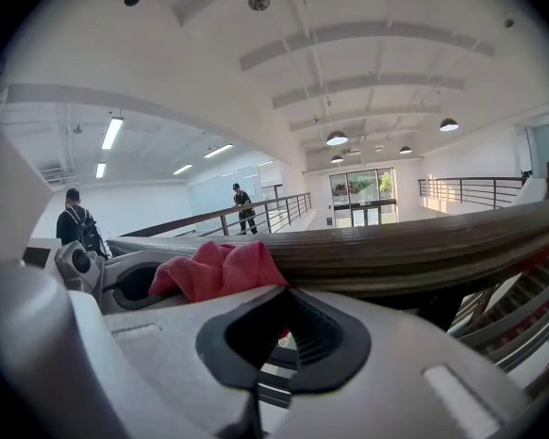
the point at [353, 134] z distance from camera = 4.9 m.
depth to the point at [355, 211] = 7.0 m.
the point at [353, 134] / the point at [355, 211] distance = 4.0 m.
foreground pick, the point at [308, 180] vs the point at [212, 165] = The point at [212, 165].
the point at [176, 175] depth estimate = 6.1 m.
